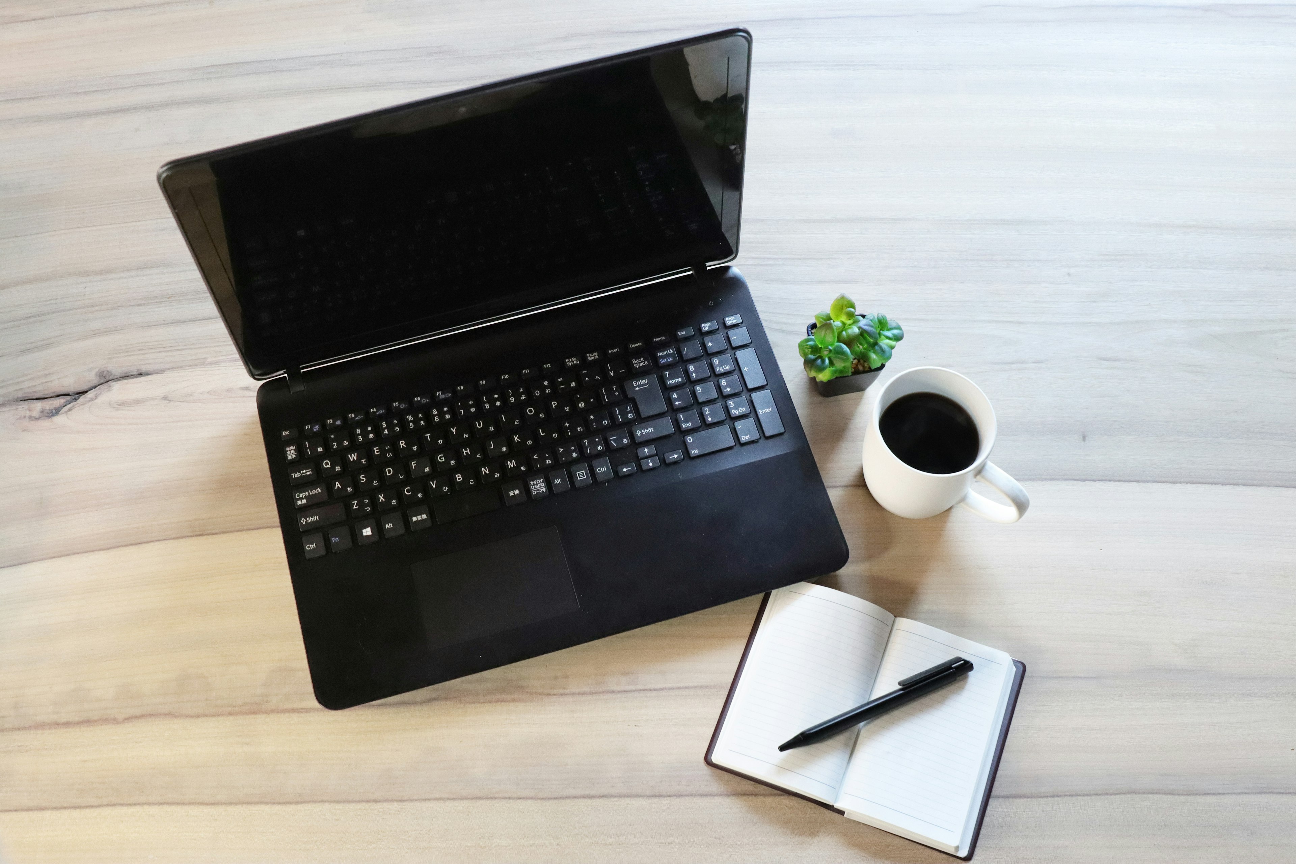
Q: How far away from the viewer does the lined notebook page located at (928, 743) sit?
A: About 0.693 m.
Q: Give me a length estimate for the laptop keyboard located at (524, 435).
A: About 0.328 m.
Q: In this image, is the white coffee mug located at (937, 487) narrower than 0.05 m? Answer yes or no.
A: No.
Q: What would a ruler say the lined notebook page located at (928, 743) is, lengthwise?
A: About 0.130 m.
